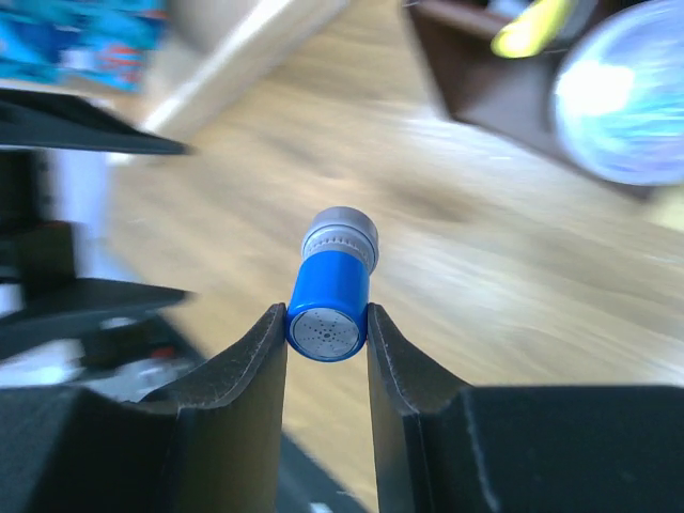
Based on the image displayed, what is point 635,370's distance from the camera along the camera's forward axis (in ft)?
0.892

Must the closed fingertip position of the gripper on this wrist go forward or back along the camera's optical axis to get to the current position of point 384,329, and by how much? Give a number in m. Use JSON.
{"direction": "back", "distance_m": 0.033}

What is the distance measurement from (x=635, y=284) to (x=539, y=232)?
2.67 inches

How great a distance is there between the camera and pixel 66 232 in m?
0.253

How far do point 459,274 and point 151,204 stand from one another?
20.21 inches

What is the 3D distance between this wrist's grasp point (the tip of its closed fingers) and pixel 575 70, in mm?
130

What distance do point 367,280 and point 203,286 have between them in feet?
1.588

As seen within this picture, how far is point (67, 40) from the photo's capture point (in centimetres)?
41.0

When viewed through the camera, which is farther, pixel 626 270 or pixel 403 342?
pixel 626 270

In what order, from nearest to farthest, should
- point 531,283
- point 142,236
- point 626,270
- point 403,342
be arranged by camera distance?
1. point 403,342
2. point 626,270
3. point 531,283
4. point 142,236

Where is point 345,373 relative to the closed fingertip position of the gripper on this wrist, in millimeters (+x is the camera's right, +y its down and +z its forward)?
(7, 100, 287)

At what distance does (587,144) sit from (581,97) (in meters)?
0.018

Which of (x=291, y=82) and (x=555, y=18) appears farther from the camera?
(x=291, y=82)

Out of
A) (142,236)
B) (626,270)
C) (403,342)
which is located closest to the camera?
(403,342)

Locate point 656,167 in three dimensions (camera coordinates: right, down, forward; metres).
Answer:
(0.112, -0.033, 0.149)

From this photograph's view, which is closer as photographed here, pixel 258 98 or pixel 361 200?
pixel 361 200

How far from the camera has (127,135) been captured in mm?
230

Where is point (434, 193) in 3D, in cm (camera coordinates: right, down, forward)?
(7.4, -5.4, 34.8)

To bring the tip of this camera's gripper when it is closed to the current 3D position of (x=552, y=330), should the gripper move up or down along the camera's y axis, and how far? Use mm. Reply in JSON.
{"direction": "down", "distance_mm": 33}

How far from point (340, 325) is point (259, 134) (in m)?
0.391

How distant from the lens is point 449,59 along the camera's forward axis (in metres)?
0.244

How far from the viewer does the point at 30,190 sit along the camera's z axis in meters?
0.238

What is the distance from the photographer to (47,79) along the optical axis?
42.2cm

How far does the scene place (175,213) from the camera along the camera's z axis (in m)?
0.610

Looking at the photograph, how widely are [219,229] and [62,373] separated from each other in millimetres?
289

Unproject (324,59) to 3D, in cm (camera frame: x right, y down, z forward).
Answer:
(-2.0, -19.2, 40.2)

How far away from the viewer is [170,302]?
0.254 m
